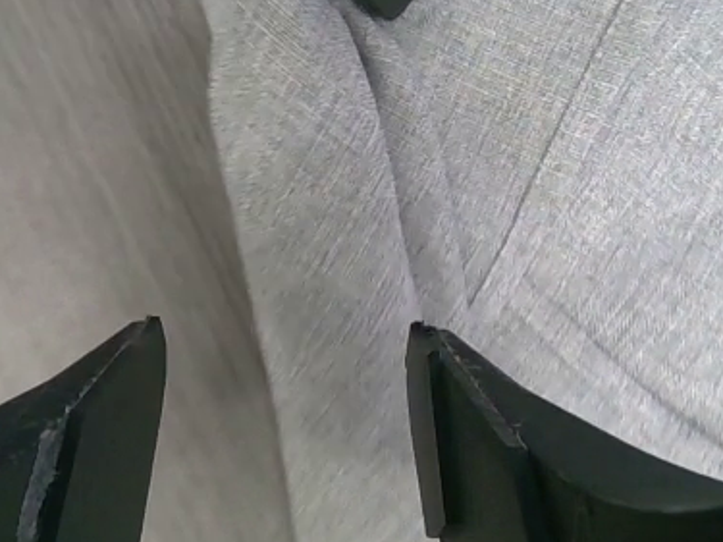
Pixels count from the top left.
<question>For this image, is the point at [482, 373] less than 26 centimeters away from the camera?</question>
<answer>yep</answer>
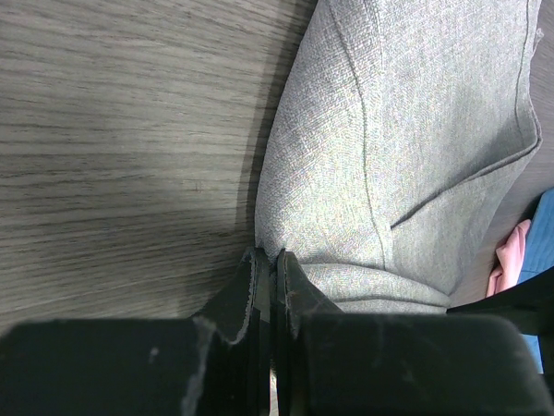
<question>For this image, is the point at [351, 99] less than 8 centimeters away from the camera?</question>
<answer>nope</answer>
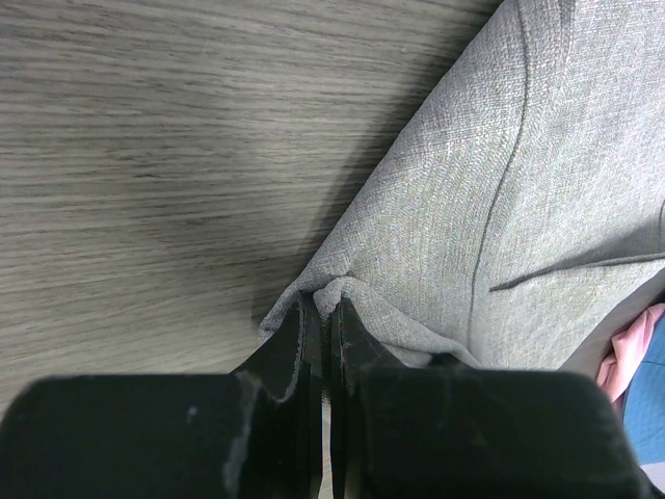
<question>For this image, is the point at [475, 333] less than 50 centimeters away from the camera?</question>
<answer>yep</answer>
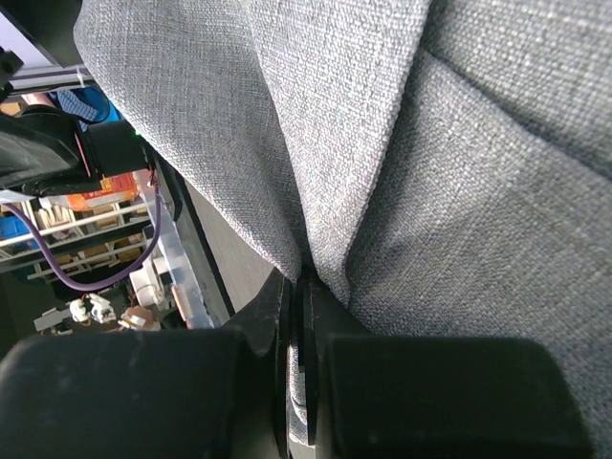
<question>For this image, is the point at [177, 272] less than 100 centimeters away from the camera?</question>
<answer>yep</answer>
